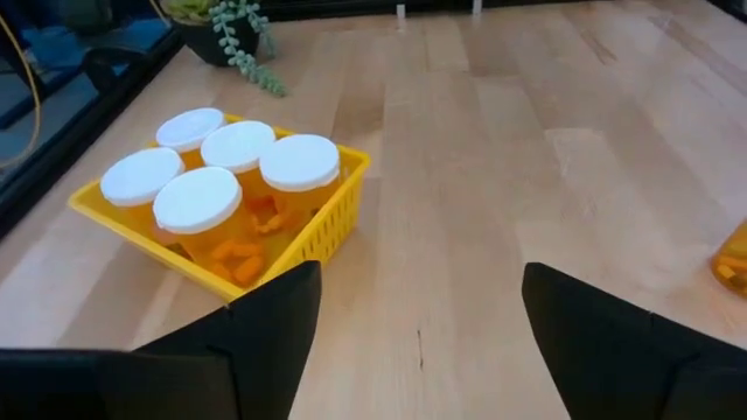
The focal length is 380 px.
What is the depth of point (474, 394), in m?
0.186
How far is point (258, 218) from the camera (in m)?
0.248
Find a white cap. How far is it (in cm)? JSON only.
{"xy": [138, 175], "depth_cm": 21.6}
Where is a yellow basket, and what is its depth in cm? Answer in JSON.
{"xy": [325, 232], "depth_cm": 21.4}
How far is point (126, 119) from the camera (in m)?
0.396
